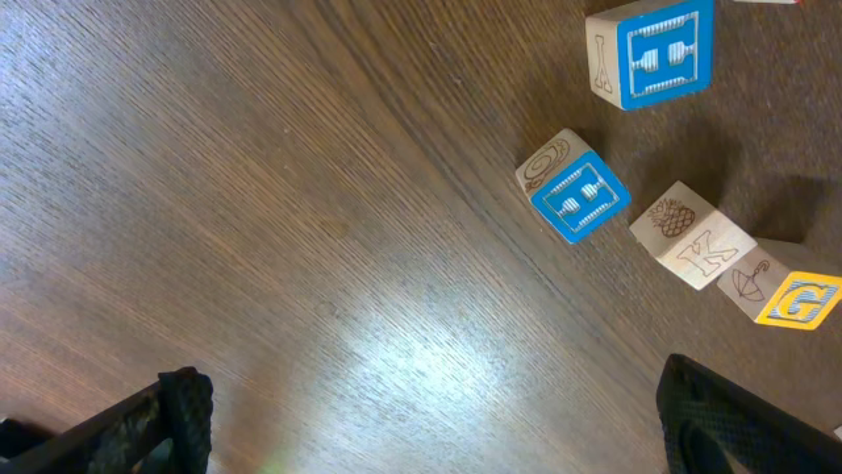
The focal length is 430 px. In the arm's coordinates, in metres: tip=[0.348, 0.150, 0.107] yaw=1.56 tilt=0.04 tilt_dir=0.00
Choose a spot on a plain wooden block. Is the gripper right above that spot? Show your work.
Plain wooden block: pixel (691, 237)
Where the gripper would land: (420, 191)
Error right in the picture ≈ 0.112 m
Error up in the picture ≈ -0.006 m
Picture right, in the arm's axes = (cos(yaw), sin(yaw)) = (cos(1.56), sin(1.56)) = (0.011, 1.000)
Picture up, in the arm's axes = (-sin(yaw), cos(yaw)) = (-1.000, 0.011)
Move = error right * picture right + error up * picture up = 0.112 * (0.011, 1.000) + (-0.006) * (-1.000, 0.011) = (0.007, 0.112) m
Goal = tip + move = (0.348, 0.150) + (0.007, 0.112) = (0.355, 0.262) m
Length of the move = sqrt(0.007^2 + 0.112^2) = 0.112 m
Lined up (within 0.02 m)? 0.112 >= 0.02, so no
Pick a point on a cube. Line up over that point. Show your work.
Cube: pixel (782, 283)
Where the gripper would land: (420, 191)
Error right in the picture ≈ 0.160 m
Error up in the picture ≈ -0.029 m
Picture right, in the arm's axes = (cos(yaw), sin(yaw)) = (cos(1.56), sin(1.56)) = (0.011, 1.000)
Picture up, in the arm's axes = (-sin(yaw), cos(yaw)) = (-1.000, 0.011)
Move = error right * picture right + error up * picture up = 0.160 * (0.011, 1.000) + (-0.029) * (-1.000, 0.011) = (0.031, 0.160) m
Goal = tip + move = (0.348, 0.150) + (0.031, 0.160) = (0.379, 0.310) m
Length of the move = sqrt(0.031^2 + 0.160^2) = 0.163 m
Lined up before the move (within 0.02 m)? 0.163 >= 0.02, so no
